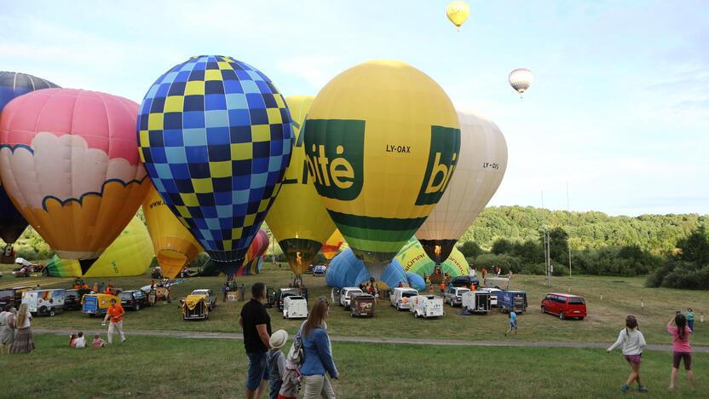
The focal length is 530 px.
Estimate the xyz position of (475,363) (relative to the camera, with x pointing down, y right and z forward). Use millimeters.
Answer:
(4214, 3120, 13633)

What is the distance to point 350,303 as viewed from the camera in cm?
2541

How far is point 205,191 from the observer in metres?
23.6

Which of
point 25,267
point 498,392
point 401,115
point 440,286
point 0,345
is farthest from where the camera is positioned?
point 25,267

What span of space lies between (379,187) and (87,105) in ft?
50.9

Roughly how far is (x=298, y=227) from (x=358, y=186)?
715cm

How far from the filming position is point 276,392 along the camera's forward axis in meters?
7.68

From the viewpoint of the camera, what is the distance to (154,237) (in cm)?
3219

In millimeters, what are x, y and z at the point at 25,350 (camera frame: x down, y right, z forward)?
(4180, -9102, 14664)

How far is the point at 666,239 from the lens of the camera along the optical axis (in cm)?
7062

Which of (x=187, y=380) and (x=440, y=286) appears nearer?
(x=187, y=380)

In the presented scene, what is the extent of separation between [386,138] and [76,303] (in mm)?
17335

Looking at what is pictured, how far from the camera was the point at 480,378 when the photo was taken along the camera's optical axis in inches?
442

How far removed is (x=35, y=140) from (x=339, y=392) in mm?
22330

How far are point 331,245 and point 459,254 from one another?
38.6ft

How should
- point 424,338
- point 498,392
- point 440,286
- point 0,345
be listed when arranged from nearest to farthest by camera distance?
point 498,392, point 0,345, point 424,338, point 440,286

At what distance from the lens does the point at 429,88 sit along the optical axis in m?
24.2

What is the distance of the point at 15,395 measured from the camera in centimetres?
994

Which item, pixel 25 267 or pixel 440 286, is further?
pixel 25 267

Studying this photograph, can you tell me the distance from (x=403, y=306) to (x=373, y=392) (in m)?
16.5

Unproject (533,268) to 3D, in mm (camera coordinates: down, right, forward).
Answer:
(7486, 19481, 57906)

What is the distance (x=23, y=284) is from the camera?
125 feet
